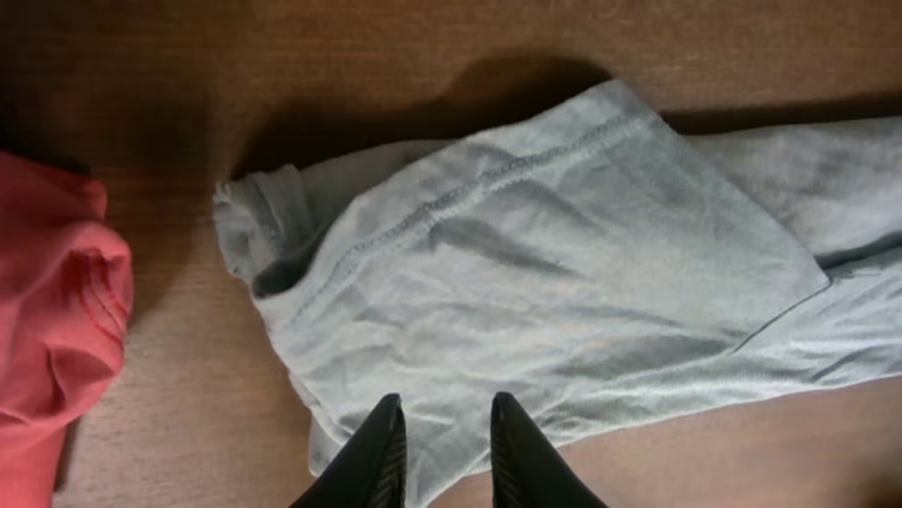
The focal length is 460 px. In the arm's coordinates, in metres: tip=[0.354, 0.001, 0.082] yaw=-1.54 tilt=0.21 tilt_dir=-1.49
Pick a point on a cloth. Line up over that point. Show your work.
Cloth: at (565, 268)
Where the gripper would land: (402, 251)
Offset right in the image ≈ 0.070 m
Offset up in the image ≈ -0.017 m
Image right, in the arm's axes = (cos(yaw), sin(yaw)) = (cos(-1.54), sin(-1.54)) = (0.031, -1.000)
Image up, in the arm's axes = (-sin(yaw), cos(yaw)) = (1.000, 0.031)
Move = offset right × image right + offset up × image up = 0.070 × (0.031, -1.000) + (-0.017) × (1.000, 0.031) = (-0.015, -0.071) m
Goal = tip + move = (0.354, 0.001) + (-0.015, -0.071) = (0.339, -0.070) m
Length of the move = √((-0.015)² + (-0.071)²) = 0.073 m
Lined up before the move (within 0.02 m)? 0.073 ≥ 0.02, so no
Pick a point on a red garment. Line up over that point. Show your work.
Red garment: at (64, 253)
Where the gripper would land: (402, 251)
Offset right in the image ≈ -0.081 m
Offset up in the image ≈ 0.027 m
Image right, in the arm's axes = (cos(yaw), sin(yaw)) = (cos(-1.54), sin(-1.54)) = (0.031, -1.000)
Image up, in the arm's axes = (-sin(yaw), cos(yaw)) = (1.000, 0.031)
Move = offset right × image right + offset up × image up = -0.081 × (0.031, -1.000) + 0.027 × (1.000, 0.031) = (0.024, 0.082) m
Goal = tip + move = (0.354, 0.001) + (0.024, 0.082) = (0.378, 0.083) m
Length of the move = √(0.024² + 0.082²) = 0.085 m
Lined up before the move (within 0.02 m)? 0.085 ≥ 0.02, so no
